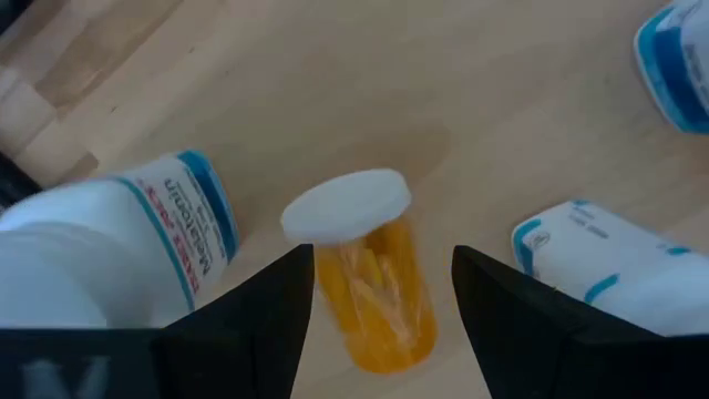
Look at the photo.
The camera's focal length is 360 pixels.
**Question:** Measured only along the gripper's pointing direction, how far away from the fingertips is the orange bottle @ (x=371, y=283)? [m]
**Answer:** 0.006

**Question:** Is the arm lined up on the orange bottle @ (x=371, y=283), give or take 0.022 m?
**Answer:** yes

